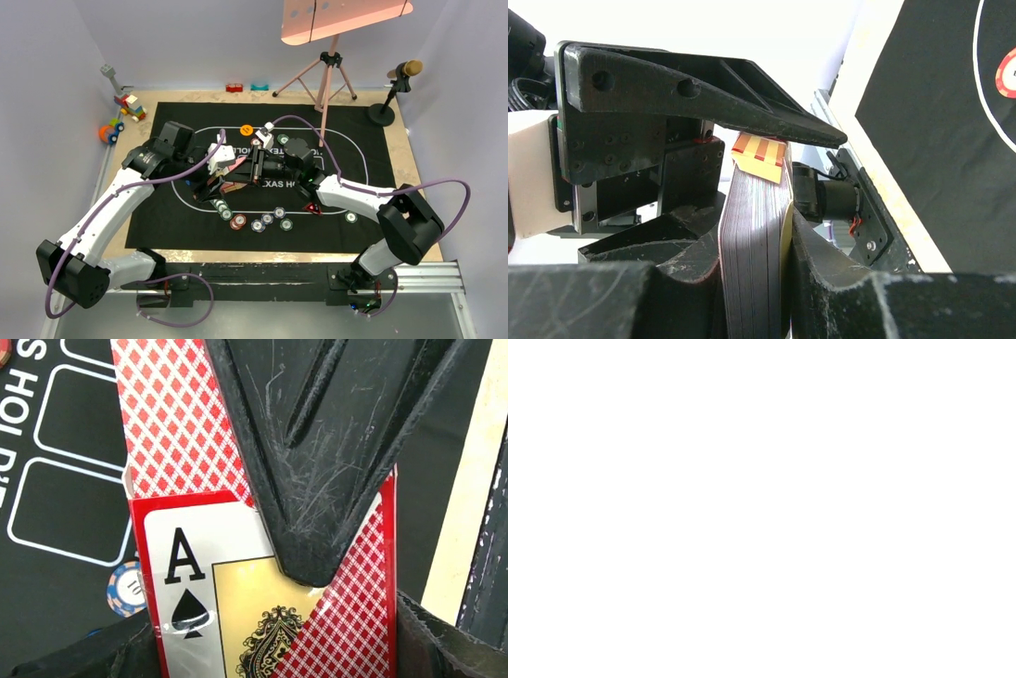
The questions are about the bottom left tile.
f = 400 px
| required lateral move for the deck at (x=220, y=605) | left |
